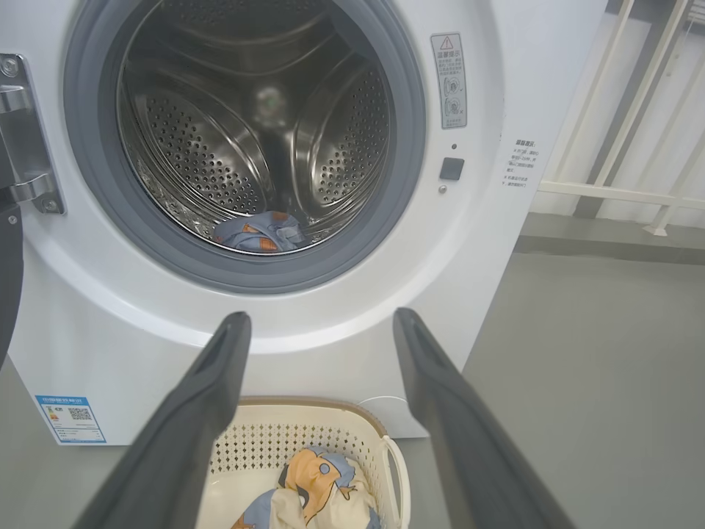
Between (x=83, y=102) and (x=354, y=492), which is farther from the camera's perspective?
(x=354, y=492)

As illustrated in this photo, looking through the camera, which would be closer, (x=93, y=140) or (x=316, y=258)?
(x=93, y=140)

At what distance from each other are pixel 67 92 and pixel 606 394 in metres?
0.967

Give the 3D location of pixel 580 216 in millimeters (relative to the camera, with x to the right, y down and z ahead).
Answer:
(890, -187, 1425)

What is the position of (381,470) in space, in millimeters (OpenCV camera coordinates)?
(35, 251, 440)

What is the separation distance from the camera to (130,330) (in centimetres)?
38.4

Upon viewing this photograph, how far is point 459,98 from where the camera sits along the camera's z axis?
330mm

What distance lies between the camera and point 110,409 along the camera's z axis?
44.3 cm

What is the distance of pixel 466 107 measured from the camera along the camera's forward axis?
0.335 meters

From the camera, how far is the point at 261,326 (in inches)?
16.96

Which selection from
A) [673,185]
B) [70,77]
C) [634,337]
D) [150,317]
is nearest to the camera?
[70,77]

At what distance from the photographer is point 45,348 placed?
380 millimetres

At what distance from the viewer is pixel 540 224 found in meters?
1.301

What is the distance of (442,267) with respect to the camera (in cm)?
40.5

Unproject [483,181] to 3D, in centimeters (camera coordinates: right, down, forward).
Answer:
(13.2, -8.4, 36.6)

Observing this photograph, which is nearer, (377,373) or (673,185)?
(377,373)

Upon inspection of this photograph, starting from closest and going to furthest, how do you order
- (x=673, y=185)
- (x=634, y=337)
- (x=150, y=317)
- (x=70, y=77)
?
(x=70, y=77) → (x=150, y=317) → (x=634, y=337) → (x=673, y=185)

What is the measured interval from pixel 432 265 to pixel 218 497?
1.381ft

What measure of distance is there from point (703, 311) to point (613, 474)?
2.609 ft

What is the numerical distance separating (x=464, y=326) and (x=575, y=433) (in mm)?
384

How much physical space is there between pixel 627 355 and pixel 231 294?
0.910 meters

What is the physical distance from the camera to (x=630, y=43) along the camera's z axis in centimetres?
110.5

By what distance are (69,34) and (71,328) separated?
0.291 m
